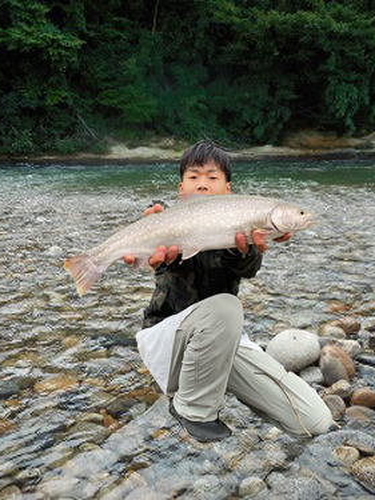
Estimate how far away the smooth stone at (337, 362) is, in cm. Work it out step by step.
Edges: (330, 344), (330, 385)
Physical span ~ 26.7 cm
Span in pixels = 385 - 344 = 41 px
Focal length ~ 480 px
Depth = focal length * physical span / span in pixels = 480 * 26.7 / 41 = 312.6 cm
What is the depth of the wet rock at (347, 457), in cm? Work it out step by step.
Edges: (333, 456), (360, 456)
Physical span ~ 13.2 cm
Span in pixels = 360 - 333 = 27 px
Depth = focal length * physical span / span in pixels = 480 * 13.2 / 27 = 234.7 cm
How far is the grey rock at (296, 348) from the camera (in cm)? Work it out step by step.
Edges: (265, 350), (320, 350)
Physical span ~ 36.9 cm
Span in pixels = 320 - 265 = 55 px
Depth = focal length * physical span / span in pixels = 480 * 36.9 / 55 = 322.0 cm
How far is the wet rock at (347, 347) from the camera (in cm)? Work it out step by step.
Edges: (332, 340), (355, 356)
Physical span ~ 19.9 cm
Span in pixels = sqrt((355 - 332)**2 + (356 - 340)**2) = 28 px
Depth = focal length * physical span / span in pixels = 480 * 19.9 / 28 = 341.1 cm
